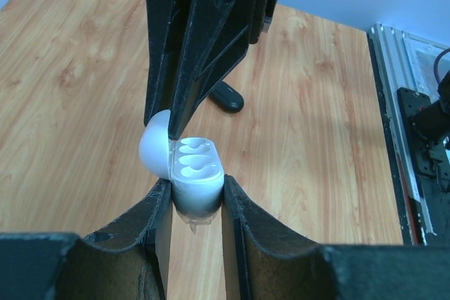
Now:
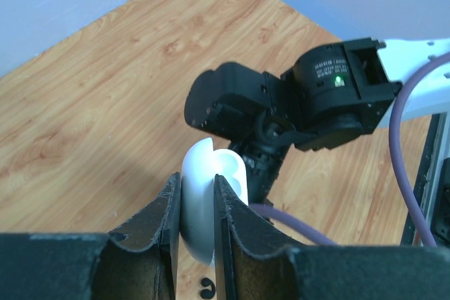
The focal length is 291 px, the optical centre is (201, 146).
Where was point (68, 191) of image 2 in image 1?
out of view
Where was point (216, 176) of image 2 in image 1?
moved
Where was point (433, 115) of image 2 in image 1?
[369, 47]
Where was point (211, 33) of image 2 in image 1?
[110, 38]
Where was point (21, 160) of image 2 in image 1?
out of view
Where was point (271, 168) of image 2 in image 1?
moved
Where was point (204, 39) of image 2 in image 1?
[105, 49]
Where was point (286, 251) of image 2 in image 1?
on the gripper
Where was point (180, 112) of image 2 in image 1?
[111, 157]
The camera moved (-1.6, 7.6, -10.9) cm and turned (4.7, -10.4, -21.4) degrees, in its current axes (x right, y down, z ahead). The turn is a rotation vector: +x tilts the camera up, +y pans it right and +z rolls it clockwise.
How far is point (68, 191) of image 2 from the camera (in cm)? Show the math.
Same point in image 1: out of view, so can't triangulate
Depth ≈ 41.4 cm
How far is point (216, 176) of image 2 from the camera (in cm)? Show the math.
Same point in image 1: it moved, so can't triangulate
Depth ≈ 13.7 cm
